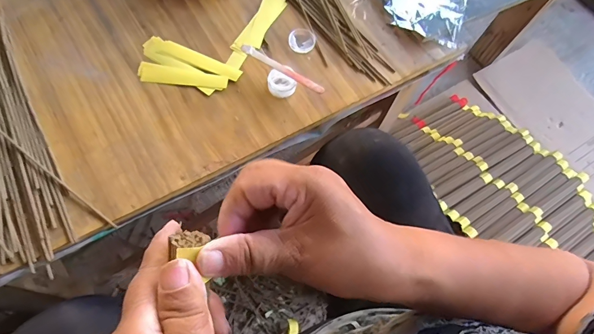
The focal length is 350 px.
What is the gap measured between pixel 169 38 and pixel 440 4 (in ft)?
1.320

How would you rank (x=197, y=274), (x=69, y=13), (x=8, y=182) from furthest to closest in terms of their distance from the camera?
1. (x=69, y=13)
2. (x=8, y=182)
3. (x=197, y=274)

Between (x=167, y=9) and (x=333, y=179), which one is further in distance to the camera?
(x=167, y=9)

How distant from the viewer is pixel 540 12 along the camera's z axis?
2.797ft

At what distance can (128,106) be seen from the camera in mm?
431

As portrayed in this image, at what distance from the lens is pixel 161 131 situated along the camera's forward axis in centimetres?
42.3

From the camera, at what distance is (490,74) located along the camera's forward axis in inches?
41.48

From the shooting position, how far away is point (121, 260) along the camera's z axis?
30.19 inches

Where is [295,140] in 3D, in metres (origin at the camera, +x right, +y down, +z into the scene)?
(-0.003, -0.035, 0.463)

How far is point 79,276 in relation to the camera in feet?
2.412

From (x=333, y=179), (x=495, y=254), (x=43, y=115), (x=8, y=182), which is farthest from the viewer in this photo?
(x=43, y=115)

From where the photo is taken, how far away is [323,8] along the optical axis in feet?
1.703

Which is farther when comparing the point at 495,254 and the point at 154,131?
the point at 154,131

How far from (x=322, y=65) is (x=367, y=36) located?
0.089 m

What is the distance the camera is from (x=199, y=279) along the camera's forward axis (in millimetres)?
169

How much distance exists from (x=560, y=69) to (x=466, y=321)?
1.198m

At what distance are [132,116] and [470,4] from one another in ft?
1.669

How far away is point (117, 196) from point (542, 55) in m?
1.269

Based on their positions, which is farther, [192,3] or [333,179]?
[192,3]

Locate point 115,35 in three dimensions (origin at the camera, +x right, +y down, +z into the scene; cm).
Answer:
(-24.7, -17.9, 47.2)

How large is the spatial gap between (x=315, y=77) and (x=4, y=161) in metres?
0.379

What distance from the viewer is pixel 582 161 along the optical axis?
0.959 m

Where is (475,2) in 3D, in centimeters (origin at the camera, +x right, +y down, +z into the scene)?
(27.4, -25.2, 53.1)
